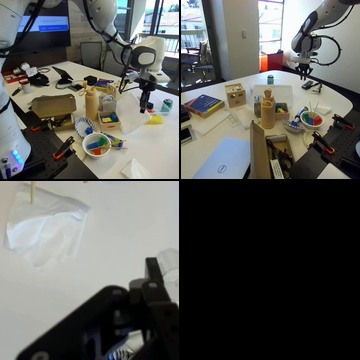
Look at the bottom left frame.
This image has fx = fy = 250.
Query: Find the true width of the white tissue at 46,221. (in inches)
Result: ~4.5 inches
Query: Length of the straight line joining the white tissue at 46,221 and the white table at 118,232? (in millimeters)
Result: ~113 millimeters
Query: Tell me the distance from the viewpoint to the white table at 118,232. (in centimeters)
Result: ~40.5 centimeters
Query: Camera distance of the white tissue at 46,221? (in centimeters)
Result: ~38.8 centimeters
